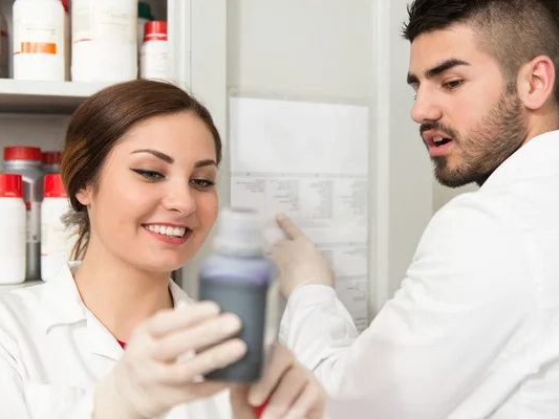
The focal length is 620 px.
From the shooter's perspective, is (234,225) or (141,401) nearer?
(234,225)

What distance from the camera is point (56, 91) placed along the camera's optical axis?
48.5 inches

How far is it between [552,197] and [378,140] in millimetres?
538

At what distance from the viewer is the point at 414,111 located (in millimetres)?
1292

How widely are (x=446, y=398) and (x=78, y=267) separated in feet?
2.46

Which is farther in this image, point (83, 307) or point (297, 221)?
point (297, 221)

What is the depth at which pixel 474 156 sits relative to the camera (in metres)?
1.23

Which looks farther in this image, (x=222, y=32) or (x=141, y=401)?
(x=222, y=32)

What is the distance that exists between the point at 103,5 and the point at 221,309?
0.90 metres

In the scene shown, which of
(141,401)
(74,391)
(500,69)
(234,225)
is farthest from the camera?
(500,69)

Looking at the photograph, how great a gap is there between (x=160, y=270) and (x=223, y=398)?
0.86 ft

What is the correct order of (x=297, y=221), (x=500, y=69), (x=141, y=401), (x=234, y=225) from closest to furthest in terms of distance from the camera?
(x=234, y=225)
(x=141, y=401)
(x=500, y=69)
(x=297, y=221)

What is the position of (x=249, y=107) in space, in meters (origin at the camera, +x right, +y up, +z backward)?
(-0.07, 0.23, -1.38)

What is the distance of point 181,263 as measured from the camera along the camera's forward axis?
111cm

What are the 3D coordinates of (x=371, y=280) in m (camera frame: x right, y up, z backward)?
(0.23, -0.18, -1.53)

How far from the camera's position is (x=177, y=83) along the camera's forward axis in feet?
4.19

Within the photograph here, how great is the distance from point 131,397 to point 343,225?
87 centimetres

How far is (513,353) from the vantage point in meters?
1.03

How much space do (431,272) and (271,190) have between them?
18.8 inches

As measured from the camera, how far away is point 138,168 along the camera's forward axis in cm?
105

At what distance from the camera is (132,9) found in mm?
1302

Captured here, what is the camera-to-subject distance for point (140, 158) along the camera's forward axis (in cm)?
105

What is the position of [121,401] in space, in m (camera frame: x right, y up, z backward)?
(-0.19, -0.23, -0.74)
